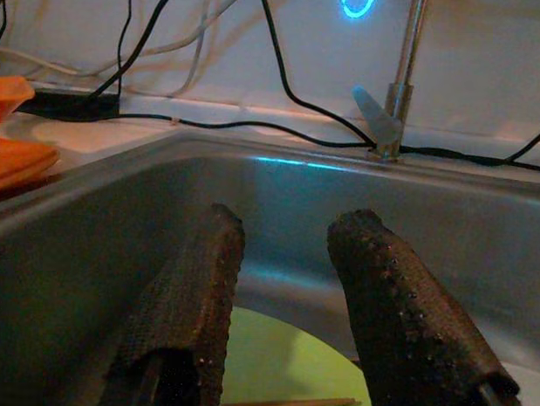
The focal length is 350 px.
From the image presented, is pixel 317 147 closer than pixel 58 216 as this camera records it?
No

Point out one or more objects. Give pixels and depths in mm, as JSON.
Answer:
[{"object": "green plate", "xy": [283, 357], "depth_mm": 336}]

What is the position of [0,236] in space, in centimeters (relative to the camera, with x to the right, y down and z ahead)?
(-16.2, 2.0, 20.6)

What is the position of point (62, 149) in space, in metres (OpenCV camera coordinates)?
(-0.222, -0.057, 0.367)

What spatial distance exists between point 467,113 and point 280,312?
34.6cm

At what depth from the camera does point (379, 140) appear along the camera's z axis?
40.1 cm

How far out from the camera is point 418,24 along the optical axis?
0.382 m

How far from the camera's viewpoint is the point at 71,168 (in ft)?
1.032

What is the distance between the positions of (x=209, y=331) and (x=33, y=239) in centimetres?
22.1

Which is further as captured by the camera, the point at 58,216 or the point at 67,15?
the point at 67,15

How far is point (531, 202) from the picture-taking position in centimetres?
36.3

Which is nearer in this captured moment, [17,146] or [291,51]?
[17,146]

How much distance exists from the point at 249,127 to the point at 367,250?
44.7 centimetres

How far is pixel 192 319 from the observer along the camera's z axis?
2.37 inches

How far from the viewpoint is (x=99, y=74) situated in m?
0.535

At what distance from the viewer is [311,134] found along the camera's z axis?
0.483m

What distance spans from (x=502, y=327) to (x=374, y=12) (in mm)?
391

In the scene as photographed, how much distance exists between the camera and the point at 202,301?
0.207 feet
